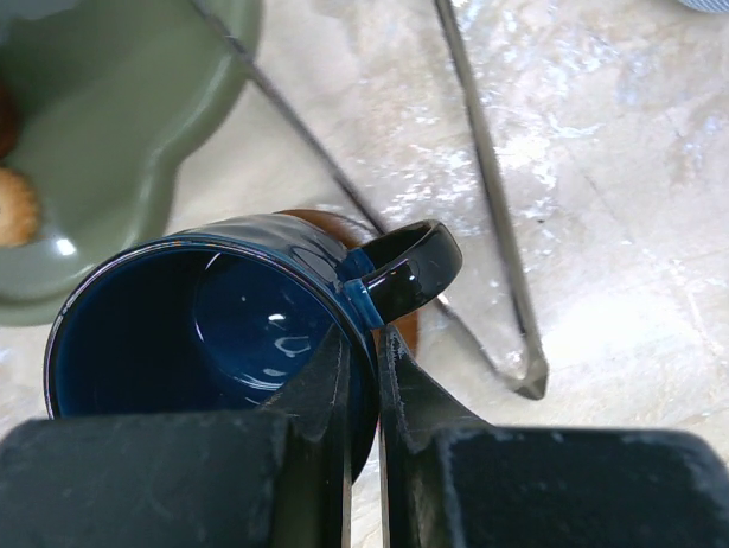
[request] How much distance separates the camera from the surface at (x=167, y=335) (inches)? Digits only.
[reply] 6.5
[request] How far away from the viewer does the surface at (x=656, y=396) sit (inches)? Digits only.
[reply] 8.4
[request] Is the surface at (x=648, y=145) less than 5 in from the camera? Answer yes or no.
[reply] no
